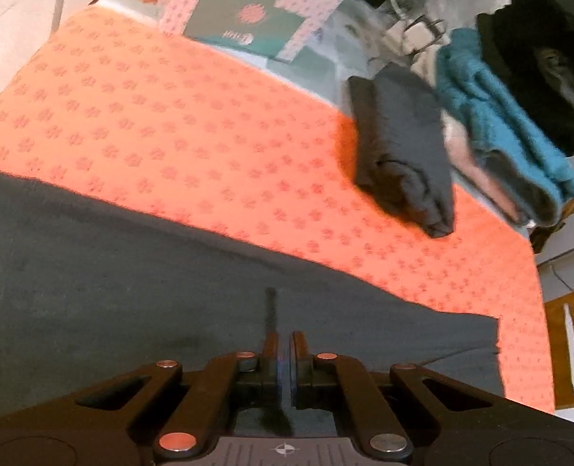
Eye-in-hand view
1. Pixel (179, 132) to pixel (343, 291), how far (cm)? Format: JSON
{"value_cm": 17.8}
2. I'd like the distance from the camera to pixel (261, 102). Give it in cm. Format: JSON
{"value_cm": 32.9}
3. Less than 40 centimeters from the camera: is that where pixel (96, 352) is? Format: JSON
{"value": true}
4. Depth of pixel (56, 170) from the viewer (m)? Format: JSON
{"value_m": 0.195}
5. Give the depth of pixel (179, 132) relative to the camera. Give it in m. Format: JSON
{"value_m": 0.262}
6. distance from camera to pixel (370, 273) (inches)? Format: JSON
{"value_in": 12.2}
